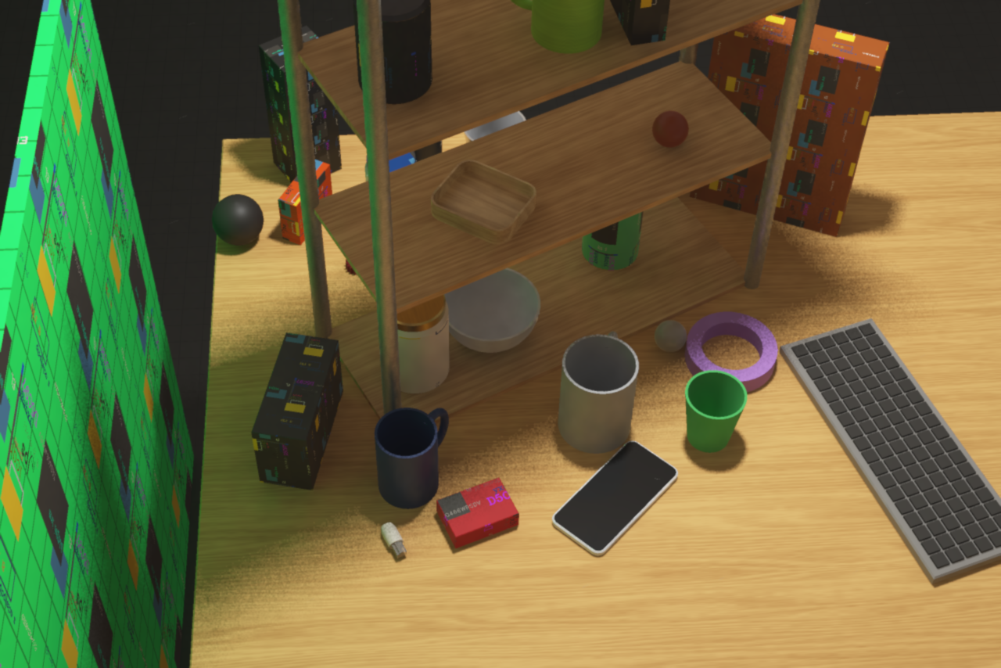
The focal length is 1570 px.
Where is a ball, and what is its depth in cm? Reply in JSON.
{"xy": [670, 335], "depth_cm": 192.7}
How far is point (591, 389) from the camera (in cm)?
189.6
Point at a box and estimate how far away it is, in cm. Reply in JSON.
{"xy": [298, 411], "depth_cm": 176.3}
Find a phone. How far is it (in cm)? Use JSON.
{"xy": [615, 497], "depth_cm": 180.4}
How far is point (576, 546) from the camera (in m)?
1.771
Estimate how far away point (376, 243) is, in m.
1.584
